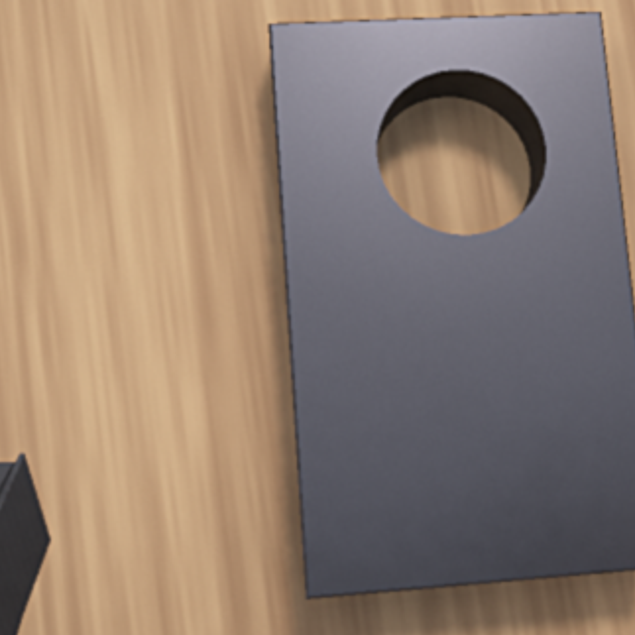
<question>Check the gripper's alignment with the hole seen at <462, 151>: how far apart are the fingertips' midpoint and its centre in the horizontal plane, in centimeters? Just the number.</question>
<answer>5.4</answer>
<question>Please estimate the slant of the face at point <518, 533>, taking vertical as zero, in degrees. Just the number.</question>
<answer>90</answer>
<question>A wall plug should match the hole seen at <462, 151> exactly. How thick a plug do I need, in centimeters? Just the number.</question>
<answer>2.7</answer>
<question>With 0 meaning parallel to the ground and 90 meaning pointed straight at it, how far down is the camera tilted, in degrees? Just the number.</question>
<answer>80</answer>
